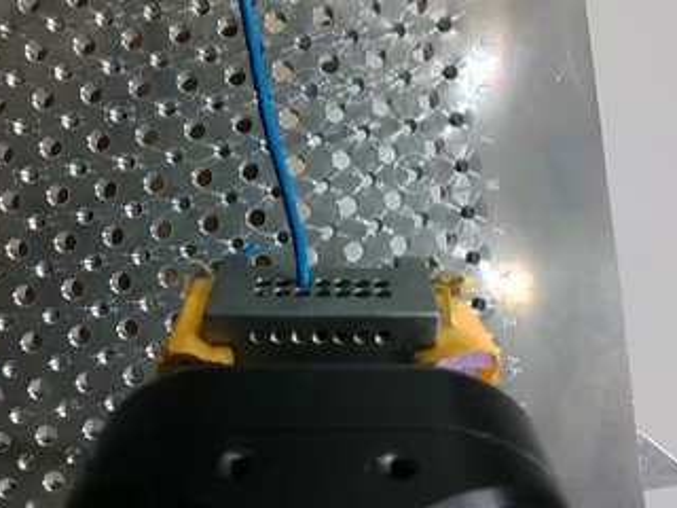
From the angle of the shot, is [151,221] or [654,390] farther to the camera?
[654,390]

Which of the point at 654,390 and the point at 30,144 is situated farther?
the point at 654,390

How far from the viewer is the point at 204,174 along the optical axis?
0.282 metres

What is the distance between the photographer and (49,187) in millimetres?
276

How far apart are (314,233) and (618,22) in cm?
17.0

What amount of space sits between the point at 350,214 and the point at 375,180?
19mm

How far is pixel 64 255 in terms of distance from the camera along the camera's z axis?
10.88 inches

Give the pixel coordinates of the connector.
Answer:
[324,303]

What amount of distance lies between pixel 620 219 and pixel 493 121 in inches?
3.02

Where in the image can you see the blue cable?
(280, 159)

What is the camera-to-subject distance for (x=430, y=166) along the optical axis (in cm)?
28.6

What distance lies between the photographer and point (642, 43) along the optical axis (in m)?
0.300

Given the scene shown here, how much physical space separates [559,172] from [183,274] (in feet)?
0.572

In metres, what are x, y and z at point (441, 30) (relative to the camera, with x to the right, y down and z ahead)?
(0.045, -0.098, 0.286)

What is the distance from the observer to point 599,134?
11.50 inches

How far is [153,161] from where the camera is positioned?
10.94 inches

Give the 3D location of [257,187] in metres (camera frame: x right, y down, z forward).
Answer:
(-0.036, -0.029, 0.281)

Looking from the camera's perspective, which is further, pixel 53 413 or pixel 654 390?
pixel 654 390

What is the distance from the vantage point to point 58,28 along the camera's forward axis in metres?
0.277
